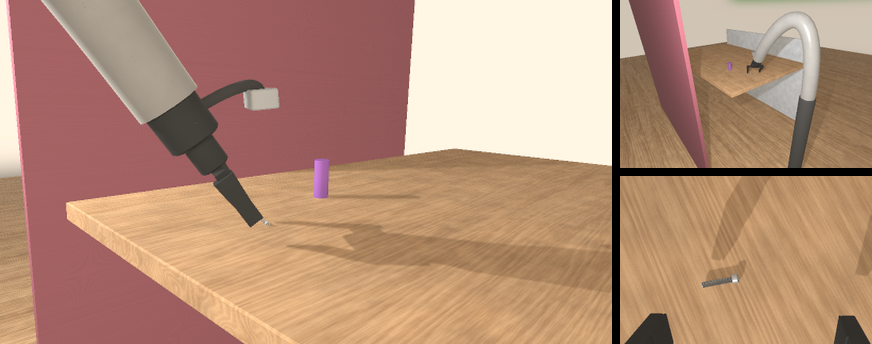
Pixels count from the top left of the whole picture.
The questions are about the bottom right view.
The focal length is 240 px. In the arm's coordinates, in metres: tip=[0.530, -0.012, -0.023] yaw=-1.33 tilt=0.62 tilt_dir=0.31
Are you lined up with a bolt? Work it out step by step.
Bolt: at (722, 281)
Going straight down, the gripper lands at: (759, 324)
Offset right in the image ≈ -0.025 m
Offset up in the image ≈ 0.029 m
Image right, in the arm's axes = (cos(yaw), sin(yaw)) = (cos(-1.33), sin(-1.33)) = (0.238, -0.971)
Image up, in the arm's axes = (-sin(yaw), cos(yaw)) = (0.971, 0.238)
Move = offset right × image right + offset up × image up = -0.025 × (0.238, -0.971) + 0.029 × (0.971, 0.238) = (0.022, 0.031) m
Target = tip + move = (0.530, -0.012) + (0.022, 0.031) = (0.552, 0.019) m
Length of the move = √(0.022² + 0.031²) = 0.038 m
Lined up (within 0.02 m)? 0.038 ≥ 0.02, so no
